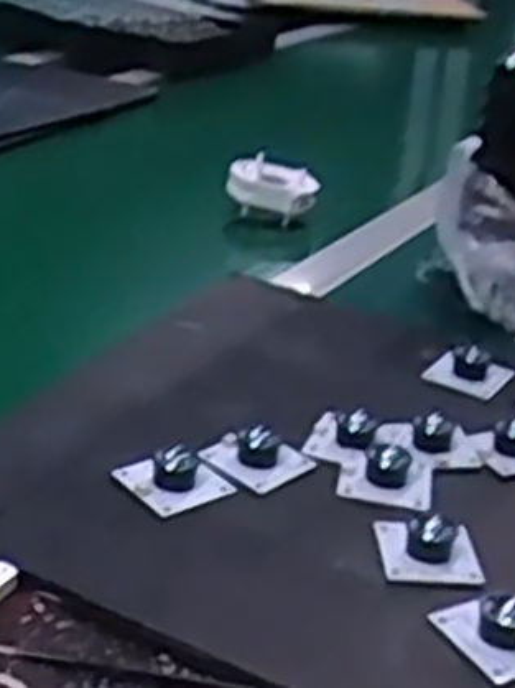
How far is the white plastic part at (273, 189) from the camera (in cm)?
95.2
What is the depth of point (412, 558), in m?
0.510
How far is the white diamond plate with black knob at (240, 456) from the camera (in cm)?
58.4
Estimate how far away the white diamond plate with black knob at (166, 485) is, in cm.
55.8
